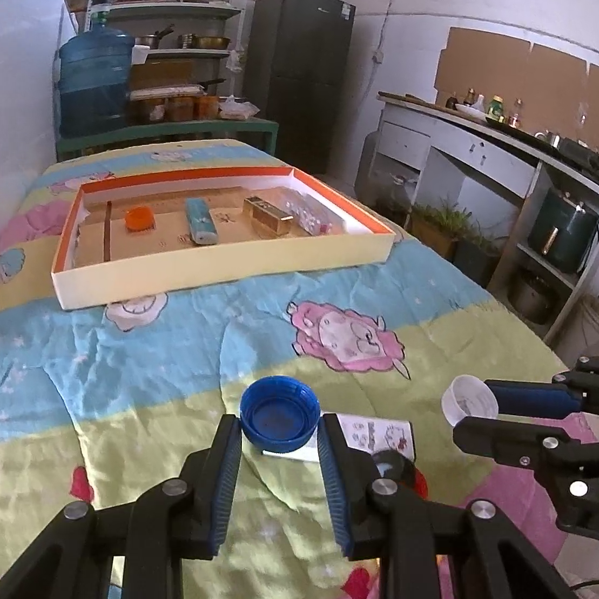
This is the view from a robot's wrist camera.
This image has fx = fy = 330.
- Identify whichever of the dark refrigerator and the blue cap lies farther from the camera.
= dark refrigerator
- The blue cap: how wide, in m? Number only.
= 0.030
